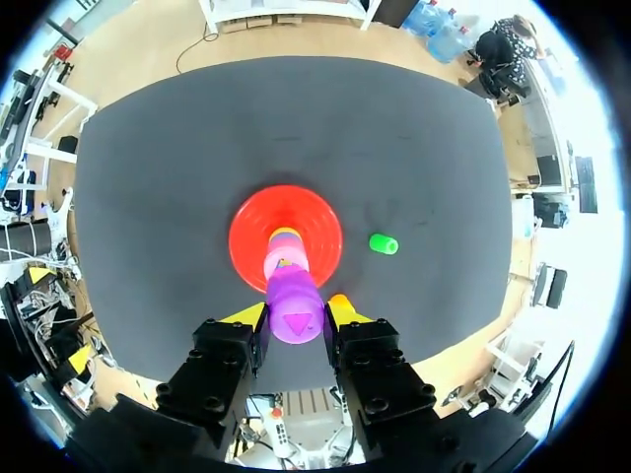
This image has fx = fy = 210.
- the spot at (393, 83) camera depth (centimeters): 31.3
- distance from camera to the spot at (199, 137) (centimeters): 29.1
- the spot at (366, 267) camera range (centimeters): 33.7
- the spot at (482, 232) camera range (centimeters): 36.2
- the spot at (162, 190) depth from viewpoint (centimeters): 29.2
